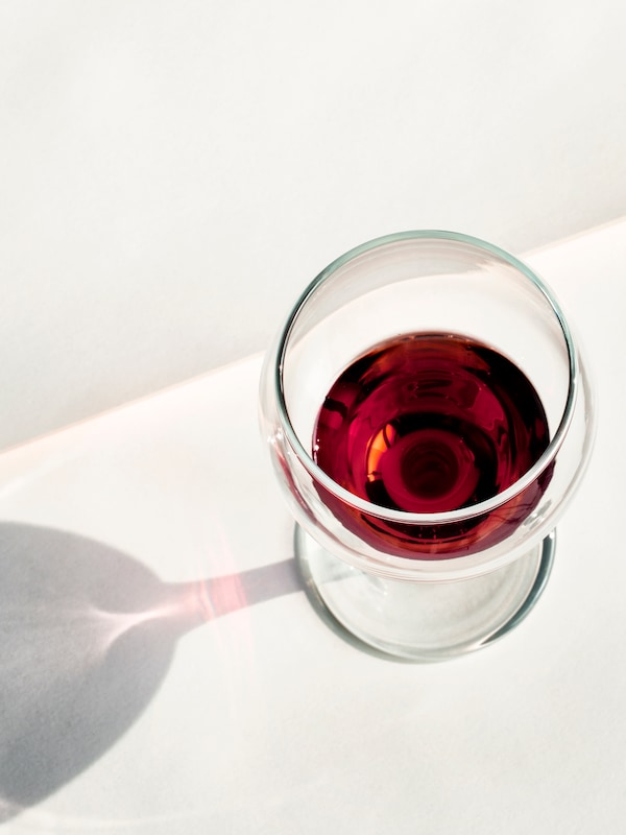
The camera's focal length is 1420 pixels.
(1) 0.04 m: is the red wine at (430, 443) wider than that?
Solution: yes
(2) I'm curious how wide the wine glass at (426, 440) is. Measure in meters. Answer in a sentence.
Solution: The estimated width of the wine glass at (426, 440) is 0.084 m.
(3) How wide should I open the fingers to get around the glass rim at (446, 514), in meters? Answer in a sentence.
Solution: The real-world width of the glass rim at (446, 514) is close to 0.067 m.
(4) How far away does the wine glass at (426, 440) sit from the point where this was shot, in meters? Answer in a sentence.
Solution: The distance from the camera to the wine glass at (426, 440) is 0.379 m.
